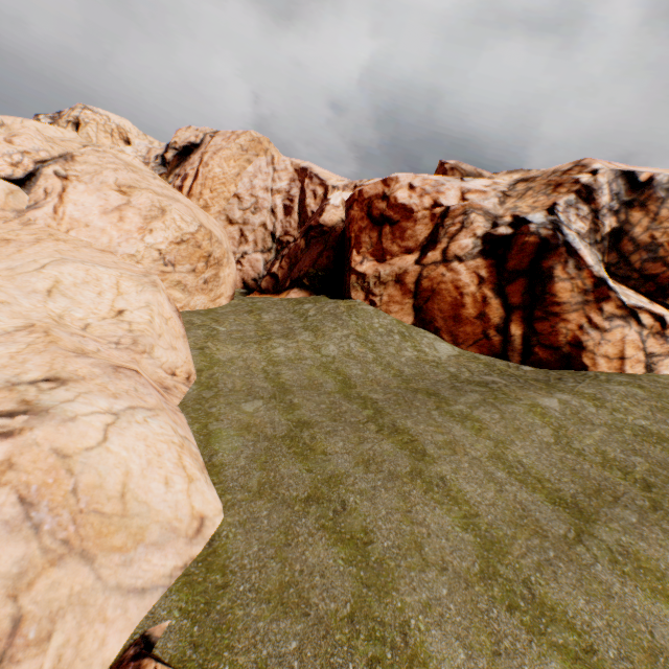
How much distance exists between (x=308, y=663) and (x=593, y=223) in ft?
83.5

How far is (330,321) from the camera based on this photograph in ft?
76.4

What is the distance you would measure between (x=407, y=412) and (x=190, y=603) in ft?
30.4

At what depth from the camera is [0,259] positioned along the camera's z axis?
12828 mm

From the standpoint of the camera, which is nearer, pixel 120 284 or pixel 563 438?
pixel 563 438

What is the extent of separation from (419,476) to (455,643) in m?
4.15

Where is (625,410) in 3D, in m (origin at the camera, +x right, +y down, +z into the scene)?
(12.29, 3.20, 14.12)

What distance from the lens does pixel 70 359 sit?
8930 mm

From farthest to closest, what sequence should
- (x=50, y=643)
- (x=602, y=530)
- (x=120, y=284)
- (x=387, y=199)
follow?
(x=387, y=199) > (x=120, y=284) > (x=602, y=530) > (x=50, y=643)

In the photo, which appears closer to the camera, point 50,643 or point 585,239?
point 50,643

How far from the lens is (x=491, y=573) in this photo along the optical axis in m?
7.28

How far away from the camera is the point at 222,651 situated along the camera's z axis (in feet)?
17.9

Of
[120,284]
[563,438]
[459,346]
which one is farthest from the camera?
[459,346]

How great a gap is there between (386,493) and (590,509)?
18.8 feet

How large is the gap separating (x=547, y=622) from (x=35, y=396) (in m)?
11.5

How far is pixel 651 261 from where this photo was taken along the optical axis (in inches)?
770

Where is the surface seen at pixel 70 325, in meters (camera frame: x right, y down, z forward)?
(-8.93, -0.30, 11.32)

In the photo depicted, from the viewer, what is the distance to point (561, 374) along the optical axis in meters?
18.4

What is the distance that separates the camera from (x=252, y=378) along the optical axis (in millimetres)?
15758

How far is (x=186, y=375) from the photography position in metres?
14.5

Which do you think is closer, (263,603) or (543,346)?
(263,603)

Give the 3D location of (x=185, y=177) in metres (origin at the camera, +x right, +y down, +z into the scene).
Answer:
(-27.34, -28.88, 61.41)

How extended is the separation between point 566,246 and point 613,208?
5.14 m
